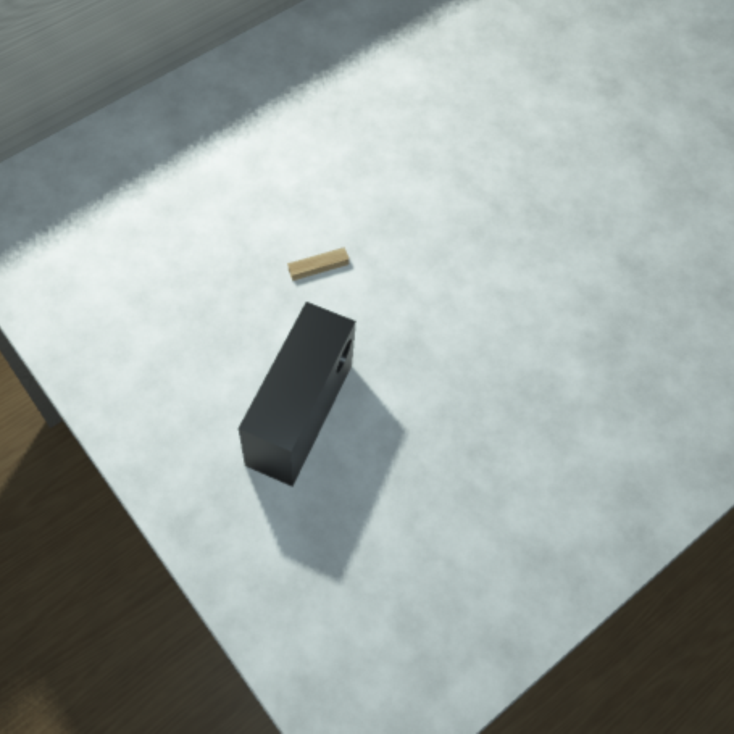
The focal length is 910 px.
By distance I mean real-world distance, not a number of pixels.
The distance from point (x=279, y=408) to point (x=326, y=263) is 272 millimetres.
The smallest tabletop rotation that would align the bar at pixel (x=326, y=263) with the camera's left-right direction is 21 degrees.
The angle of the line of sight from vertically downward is 27 degrees.
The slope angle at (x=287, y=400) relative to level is 0 degrees.
